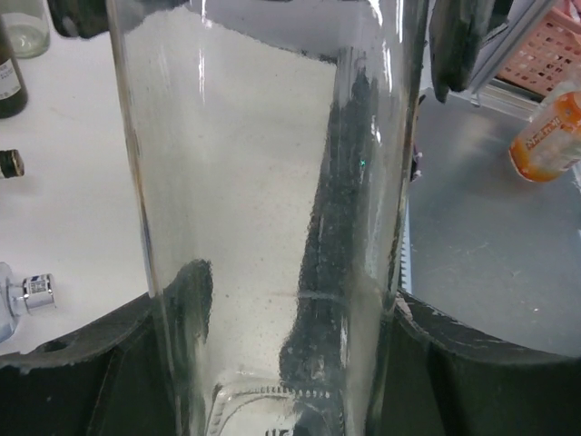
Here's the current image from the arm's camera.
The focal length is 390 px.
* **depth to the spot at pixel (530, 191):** 28.7 inches
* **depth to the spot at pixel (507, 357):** 2.4 inches
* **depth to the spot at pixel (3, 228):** 17.1 inches
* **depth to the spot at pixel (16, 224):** 17.4 inches
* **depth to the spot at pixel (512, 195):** 27.8 inches
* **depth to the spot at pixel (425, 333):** 3.2 inches
